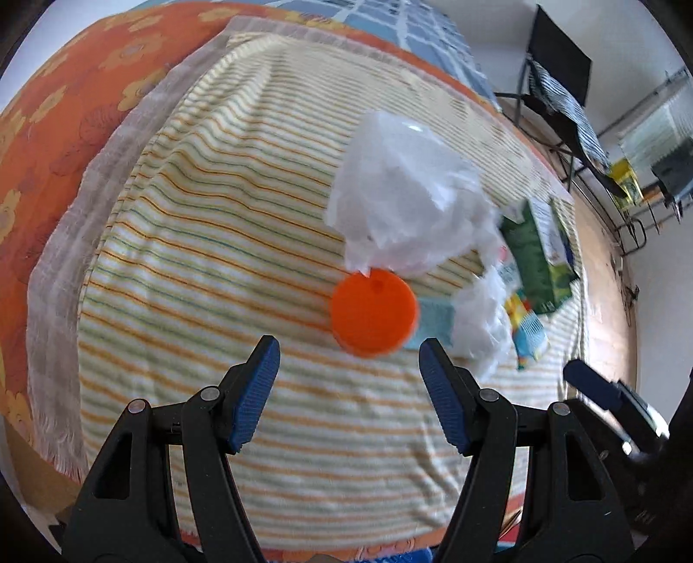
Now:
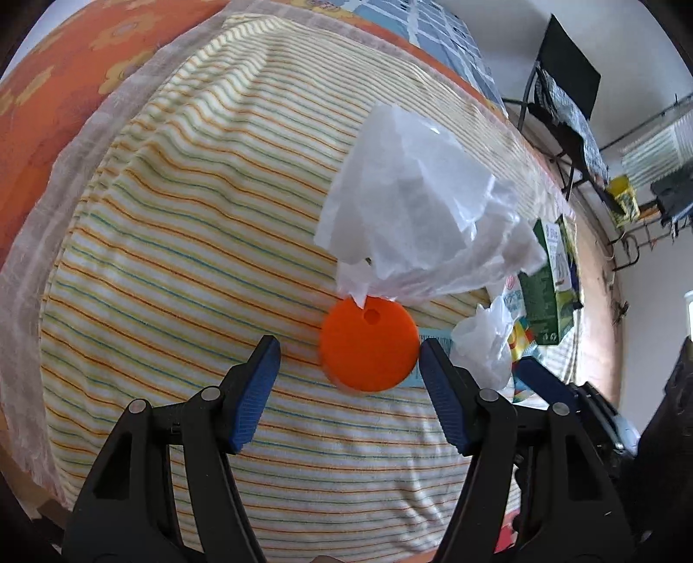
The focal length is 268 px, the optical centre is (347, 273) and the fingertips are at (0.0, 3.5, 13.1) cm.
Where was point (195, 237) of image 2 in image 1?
[224, 225]
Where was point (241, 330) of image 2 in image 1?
[268, 302]
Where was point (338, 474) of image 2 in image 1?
[356, 435]
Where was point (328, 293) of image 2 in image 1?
[338, 268]
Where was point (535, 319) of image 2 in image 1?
[531, 290]
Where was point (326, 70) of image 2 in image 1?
[324, 81]
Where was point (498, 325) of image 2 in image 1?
[493, 291]
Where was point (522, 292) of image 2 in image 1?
[517, 266]
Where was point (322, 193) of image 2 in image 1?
[327, 186]
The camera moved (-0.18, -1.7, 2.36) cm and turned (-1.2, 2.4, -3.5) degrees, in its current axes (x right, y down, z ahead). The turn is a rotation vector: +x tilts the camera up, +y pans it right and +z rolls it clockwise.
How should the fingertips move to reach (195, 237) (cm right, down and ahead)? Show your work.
Match in image 1: (224, 225)
Lens distortion: large, but it has little effect on this depth
Without the rotation = (224, 225) rotated by (1.2, -2.4, 3.5) degrees = (213, 210)
Shift in y = 210 - 237 = -27 px
Pixels from centre = 210 - 273 = -63 px
Depth = (focal length · move down - pixels from centre · move ahead) / shift = (268 · (-1.7) - (-63) · 2.36) / (-27) = (-455.6 - (-148.68)) / (-27) = -306.92 / (-27) = 11.4 cm
Right of the camera ≈ -7.4 cm
Down from the camera ≈ -1.8 cm
From the fingertips = (right, down, depth) - fingertips = (-7.4, -1.8, 11.4) - (0.0, 3.5, 13.1) = (-7.4, -5.3, -1.7) cm
Between the fingers? no
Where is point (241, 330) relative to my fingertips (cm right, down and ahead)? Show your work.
Match in image 1: (268, 302)
Lens distortion: too large to triangulate
Depth ≈ 11.4 cm
Right of the camera ≈ -4.9 cm
Down from the camera ≈ 2.6 cm
From the fingertips = (right, down, depth) - fingertips = (-4.9, 2.6, 11.4) - (0.0, 3.5, 13.1) = (-4.9, -0.9, -1.7) cm
Between the fingers? maybe
